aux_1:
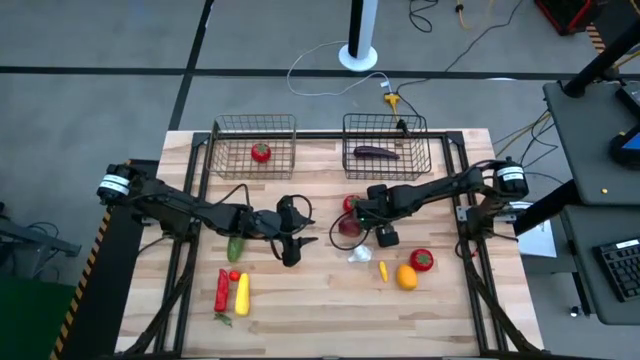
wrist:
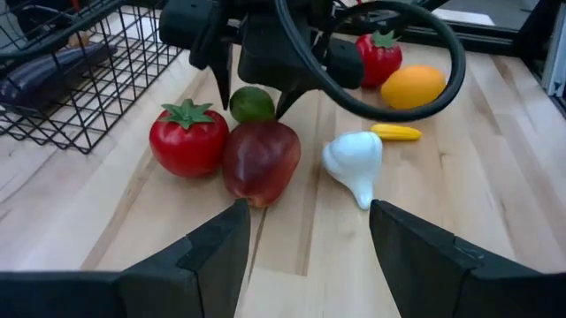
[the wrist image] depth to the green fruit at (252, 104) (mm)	305
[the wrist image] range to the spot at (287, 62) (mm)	194
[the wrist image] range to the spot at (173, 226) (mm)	248
